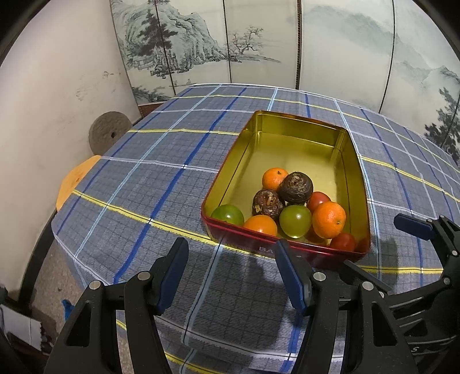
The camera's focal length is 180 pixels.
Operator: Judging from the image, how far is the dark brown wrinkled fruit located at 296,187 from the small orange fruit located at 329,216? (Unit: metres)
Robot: Approximately 0.048 m
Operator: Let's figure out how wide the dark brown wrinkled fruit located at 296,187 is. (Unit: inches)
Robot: Approximately 1.4 in
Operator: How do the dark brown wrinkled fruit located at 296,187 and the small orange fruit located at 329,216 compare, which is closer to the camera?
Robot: The small orange fruit
